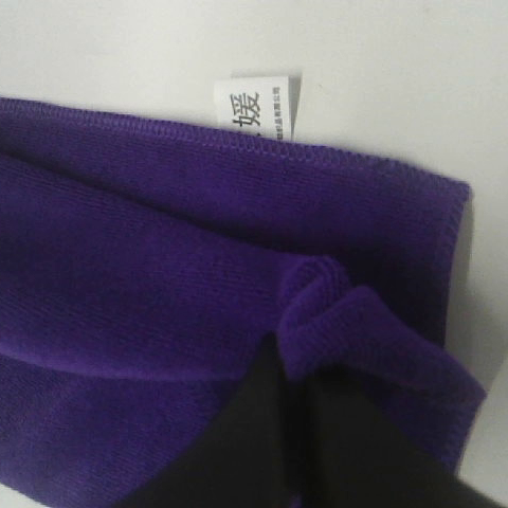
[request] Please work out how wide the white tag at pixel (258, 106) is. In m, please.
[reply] 0.016 m
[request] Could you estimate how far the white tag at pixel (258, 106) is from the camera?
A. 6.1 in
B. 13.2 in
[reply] A
